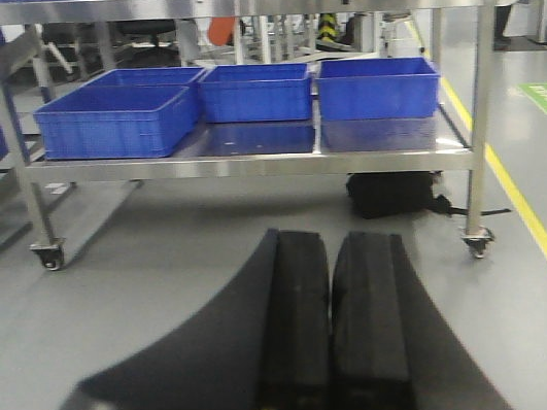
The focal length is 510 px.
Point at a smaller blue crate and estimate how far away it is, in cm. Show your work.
Location: (239, 93)
Endpoints: (200, 94), (310, 91)
Apparent span = √((310 − 200)² + (94 − 91)²) = 110 px
Real span ≈ 42.2 cm
Distance from the camera = focal length × real span ÷ apparent span = 510 × 42.2 ÷ 110 = 195.7 cm
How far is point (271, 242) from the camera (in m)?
0.103
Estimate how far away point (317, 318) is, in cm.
8.5
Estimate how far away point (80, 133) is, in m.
1.661
